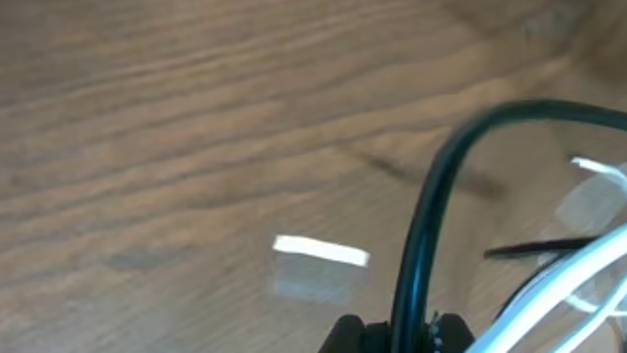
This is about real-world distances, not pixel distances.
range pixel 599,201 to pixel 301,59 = 9.8 in.
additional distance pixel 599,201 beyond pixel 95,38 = 5.1 in.
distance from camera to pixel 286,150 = 13.2 in.
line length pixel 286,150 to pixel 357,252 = 2.7 in.
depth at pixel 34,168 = 11.2 in.
